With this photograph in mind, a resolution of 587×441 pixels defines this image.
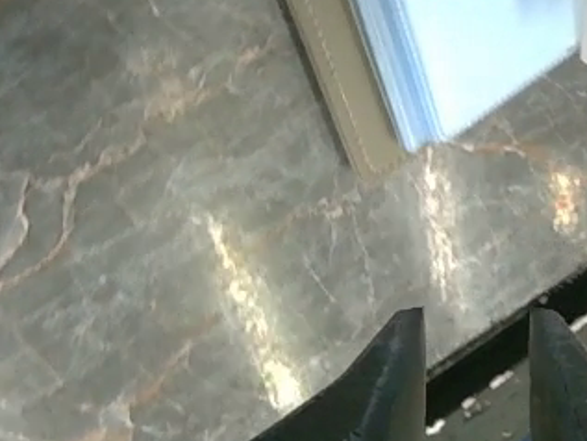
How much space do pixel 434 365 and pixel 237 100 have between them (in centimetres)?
14.1

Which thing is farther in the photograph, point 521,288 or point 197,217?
point 521,288

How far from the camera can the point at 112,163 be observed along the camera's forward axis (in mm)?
182

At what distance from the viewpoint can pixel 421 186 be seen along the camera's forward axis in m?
0.232

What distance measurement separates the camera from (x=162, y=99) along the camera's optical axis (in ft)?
0.587

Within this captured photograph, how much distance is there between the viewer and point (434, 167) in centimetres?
23.2

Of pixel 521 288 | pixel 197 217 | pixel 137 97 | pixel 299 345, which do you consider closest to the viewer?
pixel 137 97

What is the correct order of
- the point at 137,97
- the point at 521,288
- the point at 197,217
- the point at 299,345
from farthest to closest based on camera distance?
the point at 521,288
the point at 299,345
the point at 197,217
the point at 137,97

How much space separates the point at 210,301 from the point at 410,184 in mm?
64

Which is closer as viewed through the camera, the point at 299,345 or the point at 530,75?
the point at 530,75

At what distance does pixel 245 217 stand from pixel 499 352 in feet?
0.478

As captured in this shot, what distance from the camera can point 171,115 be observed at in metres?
0.182

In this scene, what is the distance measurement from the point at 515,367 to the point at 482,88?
6.01 inches

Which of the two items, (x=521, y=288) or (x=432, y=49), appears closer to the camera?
(x=432, y=49)

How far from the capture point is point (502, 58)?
204 millimetres

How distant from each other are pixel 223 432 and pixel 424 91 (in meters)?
0.118

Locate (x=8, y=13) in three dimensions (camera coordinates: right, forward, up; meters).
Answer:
(-0.048, 0.156, 0.036)

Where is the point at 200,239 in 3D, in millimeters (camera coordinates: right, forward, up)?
(-21, 204, -5)

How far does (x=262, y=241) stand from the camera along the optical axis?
214 millimetres

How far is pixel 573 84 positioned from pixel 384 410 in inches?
7.06

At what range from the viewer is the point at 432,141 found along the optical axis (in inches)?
8.87

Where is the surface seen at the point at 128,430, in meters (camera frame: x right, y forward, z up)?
(-0.041, 0.225, -0.055)

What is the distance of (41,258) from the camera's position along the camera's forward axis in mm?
186
